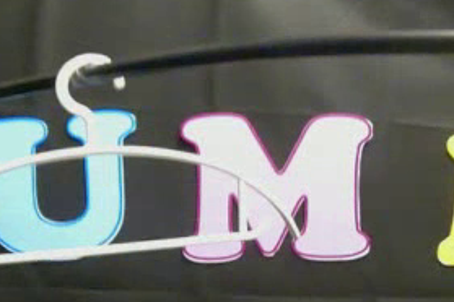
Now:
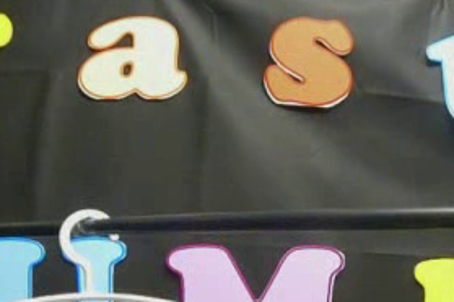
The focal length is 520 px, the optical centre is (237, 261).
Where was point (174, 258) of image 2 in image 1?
[189, 128]
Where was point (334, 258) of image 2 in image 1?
[361, 127]
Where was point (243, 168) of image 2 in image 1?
[261, 34]
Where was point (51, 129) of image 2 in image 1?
[51, 7]
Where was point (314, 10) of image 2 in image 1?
out of view
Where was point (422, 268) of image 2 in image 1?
out of view
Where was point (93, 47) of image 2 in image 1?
out of view
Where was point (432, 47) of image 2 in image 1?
out of view
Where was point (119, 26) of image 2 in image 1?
out of view
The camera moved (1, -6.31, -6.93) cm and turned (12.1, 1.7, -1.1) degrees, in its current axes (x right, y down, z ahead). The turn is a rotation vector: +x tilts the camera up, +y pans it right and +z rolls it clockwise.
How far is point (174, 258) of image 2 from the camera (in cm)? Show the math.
Same point in image 1: (189, 128)
Lens distortion: too large to triangulate
Depth ≈ 101.2 cm
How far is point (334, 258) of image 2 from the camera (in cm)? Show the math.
Same point in image 1: (361, 127)
Lens distortion: too large to triangulate
Depth ≈ 103.5 cm
